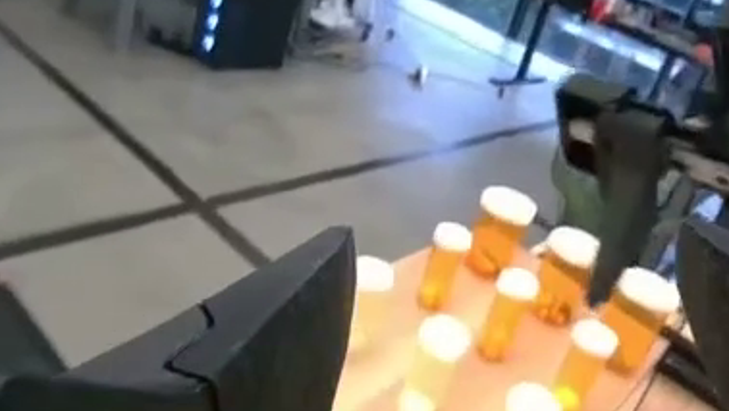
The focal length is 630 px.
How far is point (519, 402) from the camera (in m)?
0.313
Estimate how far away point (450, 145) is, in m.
3.494
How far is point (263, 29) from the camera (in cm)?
354.0
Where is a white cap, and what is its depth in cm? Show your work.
Position in the image: (504, 201)
Edge pixels: (483, 191), (534, 217)
Size in pixels = sqrt((534 - 483)^2 + (217 - 191)^2) = 57 px
Physical size: about 4.7 cm
Distance from the camera = focal length * physical size / size in pixels = 630 * 4.7 / 57 = 51.9 cm
